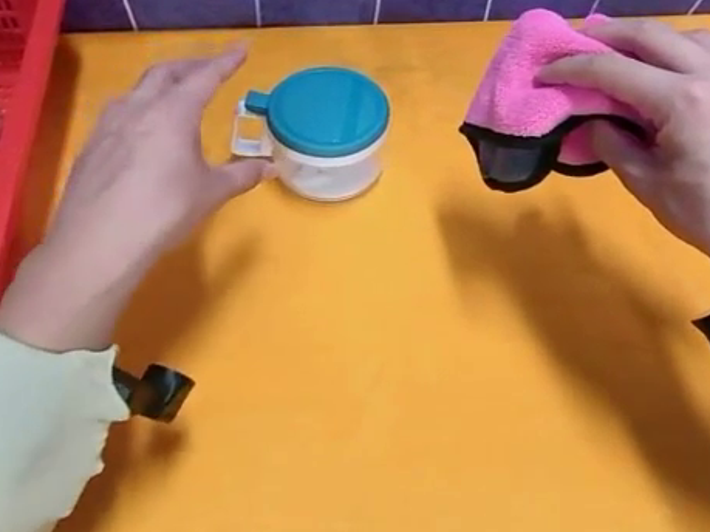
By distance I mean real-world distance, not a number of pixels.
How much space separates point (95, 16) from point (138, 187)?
0.334 metres

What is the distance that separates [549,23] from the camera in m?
0.362

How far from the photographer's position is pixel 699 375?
1.623 feet

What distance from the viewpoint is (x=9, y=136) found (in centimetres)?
44.9

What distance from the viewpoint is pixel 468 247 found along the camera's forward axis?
538 mm

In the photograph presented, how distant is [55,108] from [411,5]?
312mm

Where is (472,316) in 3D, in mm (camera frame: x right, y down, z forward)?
(81, 38, 512)

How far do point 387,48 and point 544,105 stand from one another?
0.315m

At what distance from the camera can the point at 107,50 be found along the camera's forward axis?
0.621 metres

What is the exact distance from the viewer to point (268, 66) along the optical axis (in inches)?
24.02

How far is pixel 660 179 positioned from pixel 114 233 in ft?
0.809

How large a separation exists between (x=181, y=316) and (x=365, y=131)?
18.1 cm

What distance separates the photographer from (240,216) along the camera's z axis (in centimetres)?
54.2

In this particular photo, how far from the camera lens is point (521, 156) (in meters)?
0.380

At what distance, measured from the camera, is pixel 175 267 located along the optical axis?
52.8cm

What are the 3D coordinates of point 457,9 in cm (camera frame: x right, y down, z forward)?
(9.1, -25.6, 63.2)

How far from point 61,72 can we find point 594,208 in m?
0.447

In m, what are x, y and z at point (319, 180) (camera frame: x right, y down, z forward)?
(-0.027, -0.071, 0.558)
